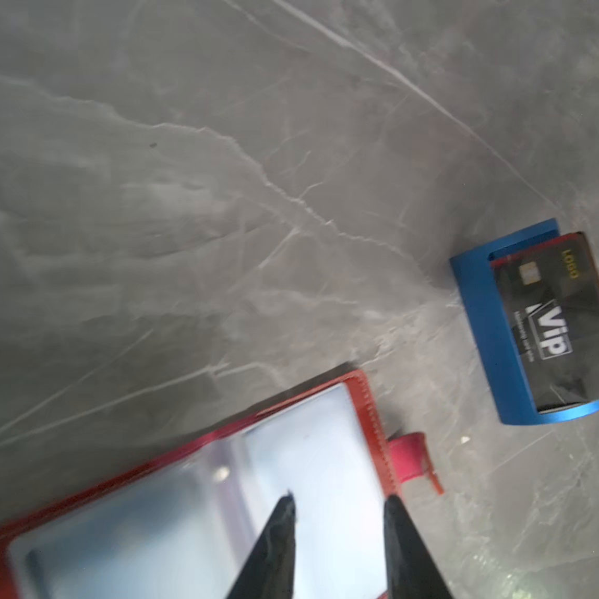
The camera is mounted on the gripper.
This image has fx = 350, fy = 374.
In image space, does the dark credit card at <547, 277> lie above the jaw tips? yes
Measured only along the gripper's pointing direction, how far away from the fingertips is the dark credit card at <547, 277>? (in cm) roughly 12.3 centimeters
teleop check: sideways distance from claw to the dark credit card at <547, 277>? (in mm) right by 112 millimeters
